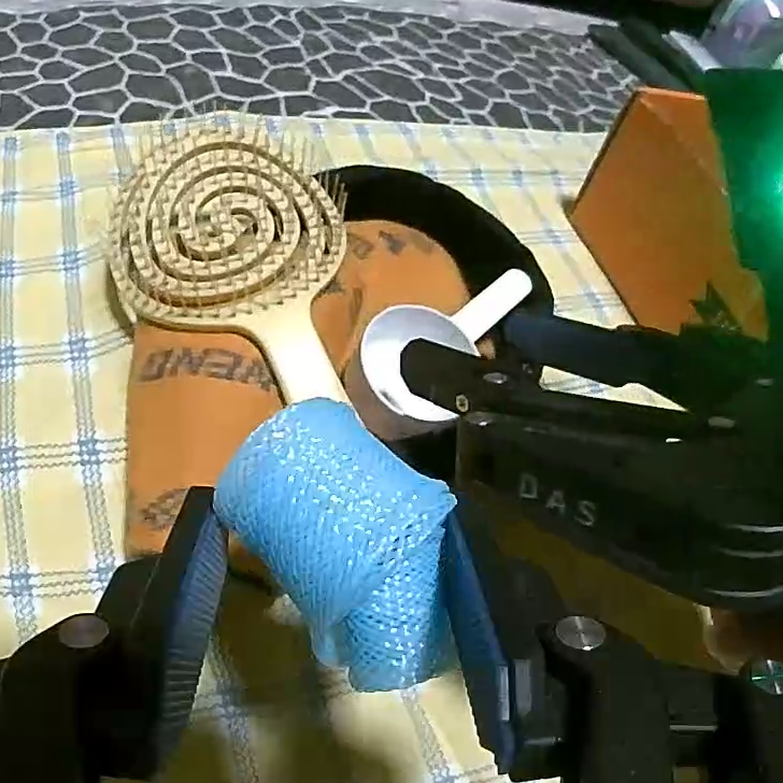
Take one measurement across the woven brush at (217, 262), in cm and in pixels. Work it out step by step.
Real size ≈ 8.5 cm
Edges: (109, 263), (340, 262)
Size in pixels = sqrt((340 - 109)^2 + (263 - 262)^2) = 231 px
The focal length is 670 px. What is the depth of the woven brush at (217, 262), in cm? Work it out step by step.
Distance = focal length * real size / size in pixels = 670 * 8.5 / 231 = 24.7 cm
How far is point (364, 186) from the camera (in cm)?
28.1
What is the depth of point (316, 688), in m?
0.187
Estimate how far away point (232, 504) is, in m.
0.112
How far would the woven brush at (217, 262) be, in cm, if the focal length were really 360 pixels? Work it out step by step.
Distance = focal length * real size / size in pixels = 360 * 8.5 / 231 = 13.2 cm
